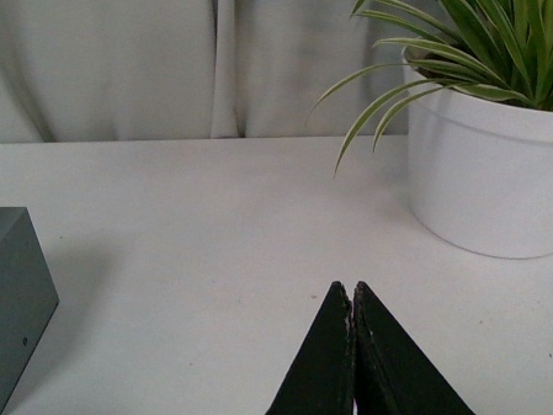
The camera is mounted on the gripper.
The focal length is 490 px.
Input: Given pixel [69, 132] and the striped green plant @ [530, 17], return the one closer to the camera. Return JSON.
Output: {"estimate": "striped green plant @ [530, 17]"}
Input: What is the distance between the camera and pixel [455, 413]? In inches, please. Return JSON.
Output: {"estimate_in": 2.5}
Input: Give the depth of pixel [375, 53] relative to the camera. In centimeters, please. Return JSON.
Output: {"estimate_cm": 50.1}
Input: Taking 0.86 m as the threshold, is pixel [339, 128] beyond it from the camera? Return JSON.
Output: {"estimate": false}
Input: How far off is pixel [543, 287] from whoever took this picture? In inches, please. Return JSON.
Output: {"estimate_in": 13.9}
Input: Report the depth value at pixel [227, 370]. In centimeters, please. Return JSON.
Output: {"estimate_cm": 30.2}
